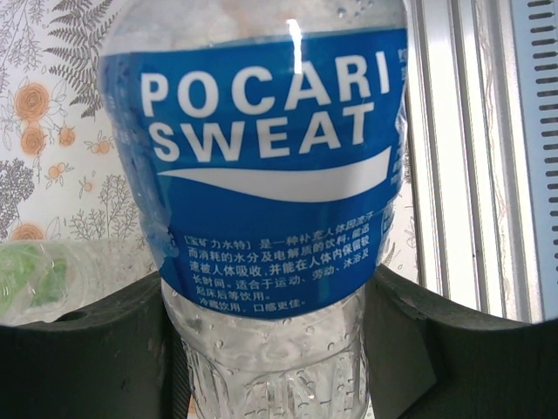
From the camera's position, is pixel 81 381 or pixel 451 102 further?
pixel 451 102

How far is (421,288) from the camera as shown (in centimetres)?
9.4

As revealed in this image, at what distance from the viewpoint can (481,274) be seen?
0.927 ft

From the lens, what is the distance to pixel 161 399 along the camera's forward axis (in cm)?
8.9

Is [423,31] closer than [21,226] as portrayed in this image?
Yes

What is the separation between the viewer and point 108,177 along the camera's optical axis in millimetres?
336

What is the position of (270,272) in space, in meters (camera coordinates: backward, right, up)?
(-0.068, -0.001, -0.012)

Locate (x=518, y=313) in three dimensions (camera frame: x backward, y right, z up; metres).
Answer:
(-0.276, 0.198, -0.085)

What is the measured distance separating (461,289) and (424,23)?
0.765 feet

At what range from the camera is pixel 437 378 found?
0.063 meters

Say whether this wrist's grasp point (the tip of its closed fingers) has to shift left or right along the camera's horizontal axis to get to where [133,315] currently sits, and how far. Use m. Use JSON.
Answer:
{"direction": "left", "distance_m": 0.033}

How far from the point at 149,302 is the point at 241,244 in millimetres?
38

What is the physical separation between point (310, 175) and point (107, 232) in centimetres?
32.1

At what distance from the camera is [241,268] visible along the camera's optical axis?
6.8 cm

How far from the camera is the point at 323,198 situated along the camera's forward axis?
2.59 inches

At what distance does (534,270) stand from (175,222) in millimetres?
315

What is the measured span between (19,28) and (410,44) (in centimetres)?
39.9

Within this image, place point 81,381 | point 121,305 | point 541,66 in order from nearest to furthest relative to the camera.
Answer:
point 81,381 < point 121,305 < point 541,66

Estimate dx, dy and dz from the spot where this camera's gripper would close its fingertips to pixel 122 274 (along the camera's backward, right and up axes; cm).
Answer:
(-18.0, -15.0, -4.3)

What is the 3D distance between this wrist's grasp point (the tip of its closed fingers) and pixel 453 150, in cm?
21.8

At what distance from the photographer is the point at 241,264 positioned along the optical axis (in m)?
0.068

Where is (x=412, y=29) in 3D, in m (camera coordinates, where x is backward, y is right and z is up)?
(-0.300, 0.122, 0.160)

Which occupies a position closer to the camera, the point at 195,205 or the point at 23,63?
the point at 195,205

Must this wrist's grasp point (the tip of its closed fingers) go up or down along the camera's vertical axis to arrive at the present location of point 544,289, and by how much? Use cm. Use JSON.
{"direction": "down", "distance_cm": 4.5}

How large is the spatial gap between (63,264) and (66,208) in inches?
2.20

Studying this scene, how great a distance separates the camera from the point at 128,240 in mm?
330

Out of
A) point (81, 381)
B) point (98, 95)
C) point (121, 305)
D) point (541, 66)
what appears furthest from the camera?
point (98, 95)
